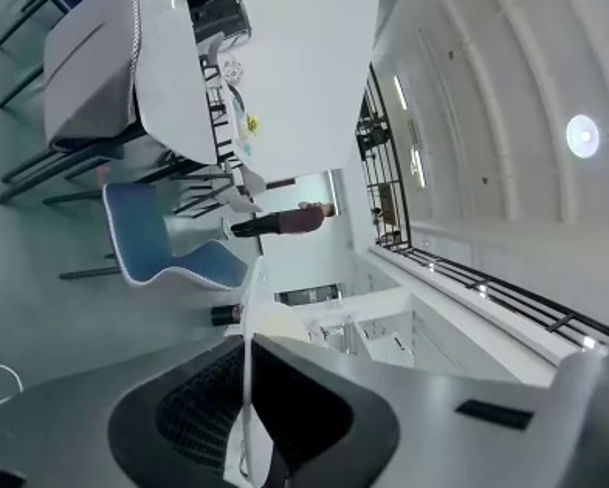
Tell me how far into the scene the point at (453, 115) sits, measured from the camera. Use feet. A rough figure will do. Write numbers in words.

Nineteen feet

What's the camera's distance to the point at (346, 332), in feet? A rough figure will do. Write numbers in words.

Nine feet

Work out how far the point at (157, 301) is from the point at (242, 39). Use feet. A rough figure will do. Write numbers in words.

Thirteen feet

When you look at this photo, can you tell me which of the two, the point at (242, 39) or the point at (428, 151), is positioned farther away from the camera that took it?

The point at (428, 151)

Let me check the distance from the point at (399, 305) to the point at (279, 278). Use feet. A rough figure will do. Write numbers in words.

Twelve feet

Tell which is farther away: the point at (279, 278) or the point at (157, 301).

The point at (279, 278)

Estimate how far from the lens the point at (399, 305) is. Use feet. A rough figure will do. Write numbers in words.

Ten feet

